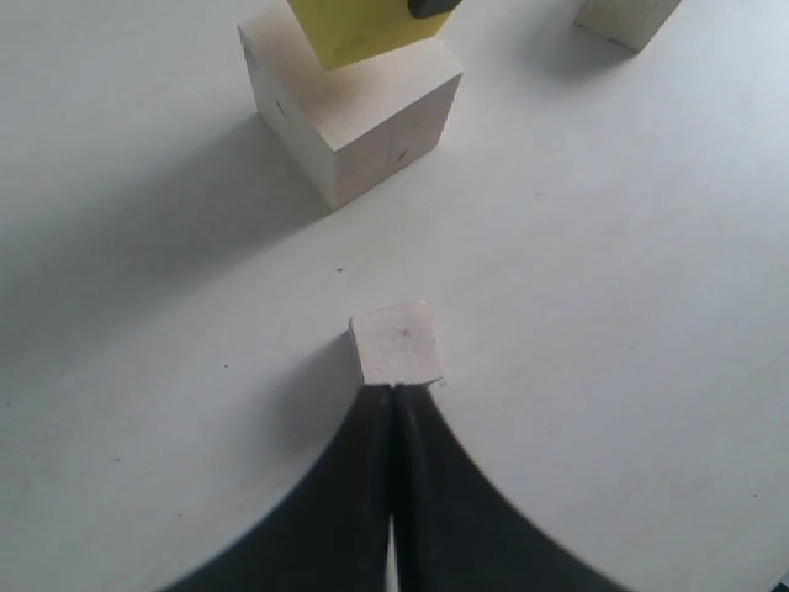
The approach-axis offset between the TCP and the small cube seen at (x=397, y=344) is 6.5 in.
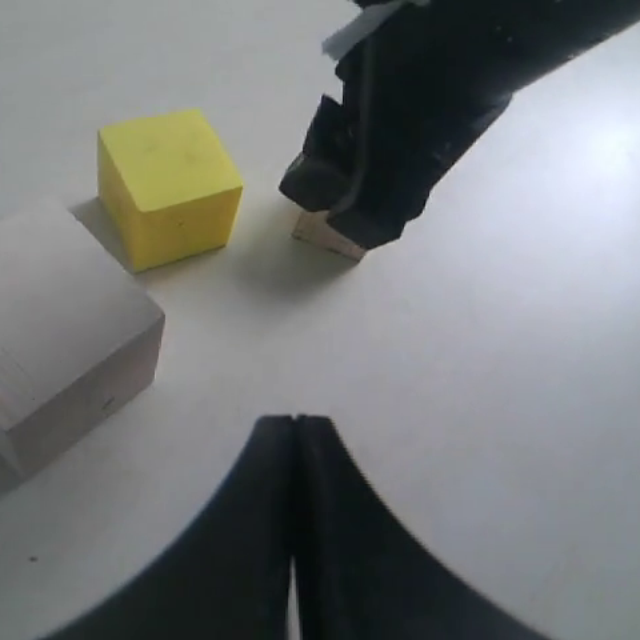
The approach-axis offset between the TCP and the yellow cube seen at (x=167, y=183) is 9.5 in.
